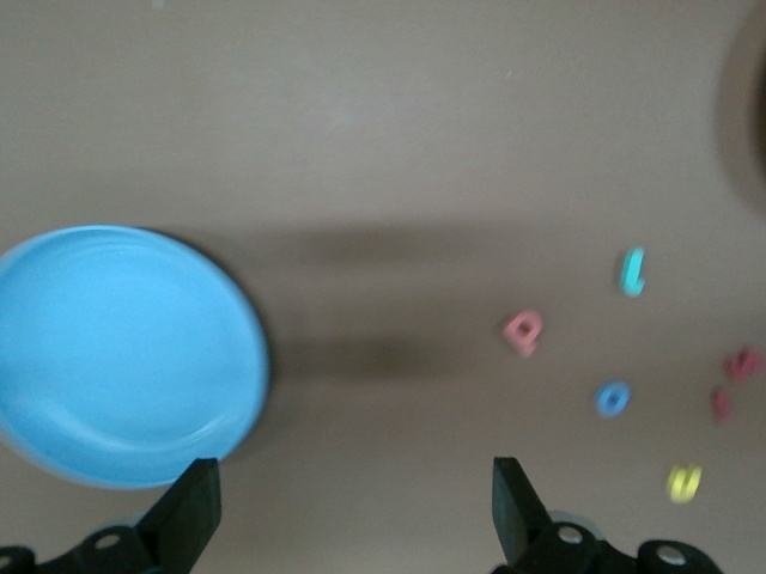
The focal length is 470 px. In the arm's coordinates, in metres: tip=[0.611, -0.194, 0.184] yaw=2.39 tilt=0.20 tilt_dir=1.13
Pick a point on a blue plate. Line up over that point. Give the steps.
Blue plate: pixel (134, 352)
Where the gripper would land: (356, 302)
Gap right in the picture ≈ -0.167 m
Gap up in the picture ≈ -0.030 m
Picture right, in the arm's axes = (cos(yaw), sin(yaw)) = (cos(2.39), sin(2.39)) = (-0.731, 0.683)
Picture up, in the arm's axes = (-sin(yaw), cos(yaw)) = (-0.683, -0.731)
Move = gap right × picture right + gap up × picture up = -0.167 × (-0.731, 0.683) + (-0.030) × (-0.683, -0.731) = (0.143, -0.092) m
Goal = tip + move = (0.611, -0.194) + (0.143, -0.092) = (0.754, -0.286) m
Length of the move = √(0.143² + (-0.092)²) = 0.170 m
Lined up already (within 0.02 m)? 0.170 ≥ 0.02, so no
